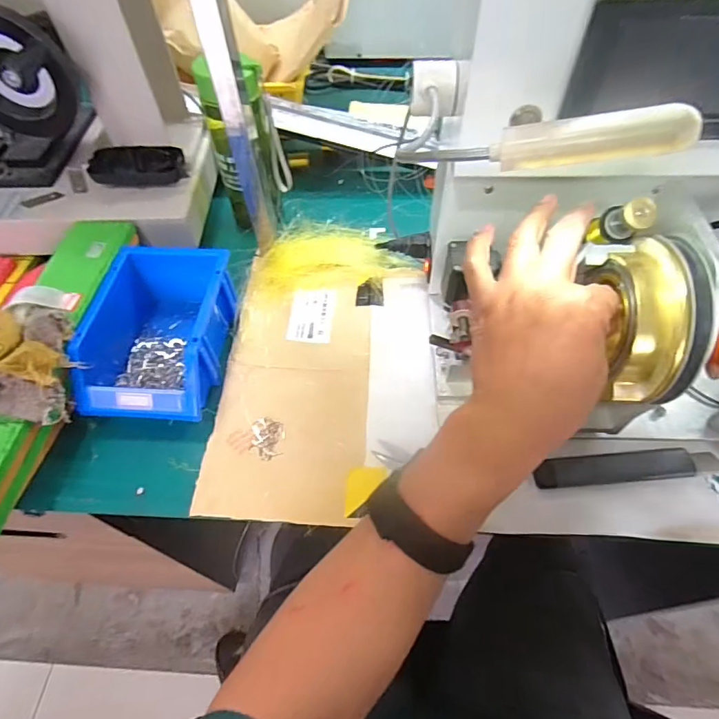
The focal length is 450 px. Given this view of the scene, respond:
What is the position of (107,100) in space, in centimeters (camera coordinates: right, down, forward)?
(-28.8, -29.6, 51.7)

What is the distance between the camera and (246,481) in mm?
419

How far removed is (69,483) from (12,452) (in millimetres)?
71

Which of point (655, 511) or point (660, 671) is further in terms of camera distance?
point (660, 671)

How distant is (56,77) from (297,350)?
14.34 inches

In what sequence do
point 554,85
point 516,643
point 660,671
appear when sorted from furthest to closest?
point 660,671
point 516,643
point 554,85

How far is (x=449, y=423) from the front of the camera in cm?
28.5

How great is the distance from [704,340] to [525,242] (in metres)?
0.124

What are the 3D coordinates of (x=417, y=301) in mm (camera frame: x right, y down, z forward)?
(67, -67, 528)

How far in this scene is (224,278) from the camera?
47.3 cm

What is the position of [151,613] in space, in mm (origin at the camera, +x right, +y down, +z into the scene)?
(-461, 562, 1001)

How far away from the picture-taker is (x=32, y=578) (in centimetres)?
106.8

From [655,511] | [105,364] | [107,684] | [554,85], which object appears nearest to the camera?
[554,85]

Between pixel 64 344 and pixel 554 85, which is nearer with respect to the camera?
pixel 554 85

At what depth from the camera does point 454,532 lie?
0.870 ft

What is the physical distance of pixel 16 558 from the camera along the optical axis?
1087 millimetres

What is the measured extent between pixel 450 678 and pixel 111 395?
1.574ft

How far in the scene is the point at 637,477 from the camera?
415 mm

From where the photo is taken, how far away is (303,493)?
16.49 inches

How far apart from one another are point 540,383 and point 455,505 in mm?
87

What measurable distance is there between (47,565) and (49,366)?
3.130 ft

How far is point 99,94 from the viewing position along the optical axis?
510 mm

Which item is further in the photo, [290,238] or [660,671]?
[660,671]
